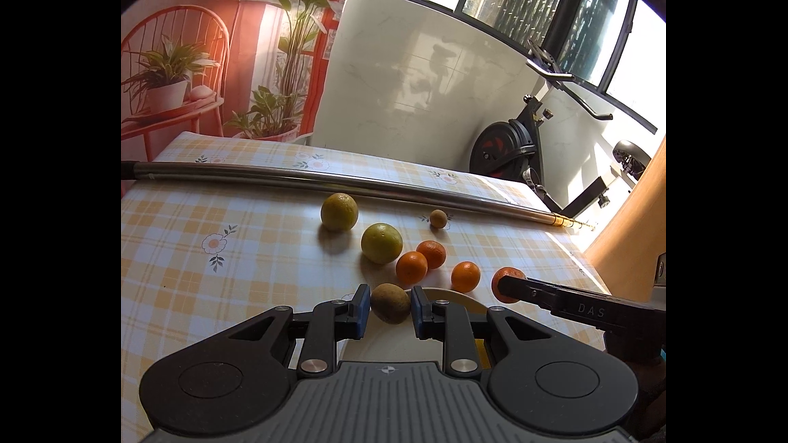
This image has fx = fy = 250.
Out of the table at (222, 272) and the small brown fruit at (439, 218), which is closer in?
table
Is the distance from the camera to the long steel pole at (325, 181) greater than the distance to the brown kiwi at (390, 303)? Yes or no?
Yes
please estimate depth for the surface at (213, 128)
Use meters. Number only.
0.675
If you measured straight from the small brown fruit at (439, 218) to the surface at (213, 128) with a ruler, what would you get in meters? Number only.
0.816
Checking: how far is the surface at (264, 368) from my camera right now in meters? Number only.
0.055
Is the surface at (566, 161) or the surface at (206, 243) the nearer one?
surface at (206, 243)
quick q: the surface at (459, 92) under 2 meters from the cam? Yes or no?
Yes
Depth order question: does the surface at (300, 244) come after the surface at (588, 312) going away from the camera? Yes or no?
Yes
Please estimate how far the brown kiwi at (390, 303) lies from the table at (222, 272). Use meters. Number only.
0.192
